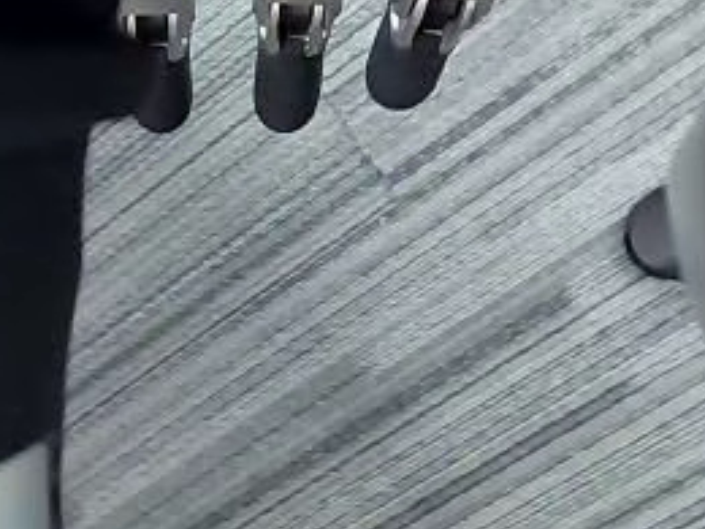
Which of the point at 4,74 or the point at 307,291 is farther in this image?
the point at 307,291

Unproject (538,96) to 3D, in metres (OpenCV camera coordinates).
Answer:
(0.121, -0.114, 0.609)

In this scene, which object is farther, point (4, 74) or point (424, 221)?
point (424, 221)

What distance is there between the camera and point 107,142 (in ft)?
2.104

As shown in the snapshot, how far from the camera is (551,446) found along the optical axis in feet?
1.913

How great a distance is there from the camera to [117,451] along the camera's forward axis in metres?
0.611

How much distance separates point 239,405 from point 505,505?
0.194 metres

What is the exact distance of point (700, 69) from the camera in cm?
60.0

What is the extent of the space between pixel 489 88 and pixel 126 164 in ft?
0.899

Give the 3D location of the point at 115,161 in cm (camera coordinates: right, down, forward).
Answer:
(-18.9, -8.4, 63.8)

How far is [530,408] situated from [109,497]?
31.5cm

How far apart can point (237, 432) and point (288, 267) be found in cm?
13.0

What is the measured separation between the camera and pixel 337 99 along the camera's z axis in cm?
62.3

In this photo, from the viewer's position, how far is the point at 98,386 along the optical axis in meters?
0.619

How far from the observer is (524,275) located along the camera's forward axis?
0.597m

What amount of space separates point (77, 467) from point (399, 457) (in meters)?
0.250

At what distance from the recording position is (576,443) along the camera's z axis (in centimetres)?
58.2

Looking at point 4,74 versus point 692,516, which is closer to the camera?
point 4,74

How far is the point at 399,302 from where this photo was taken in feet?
1.978

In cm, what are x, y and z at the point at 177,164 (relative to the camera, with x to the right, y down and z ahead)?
(-13.6, -8.0, 63.2)

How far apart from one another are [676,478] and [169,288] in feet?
1.197
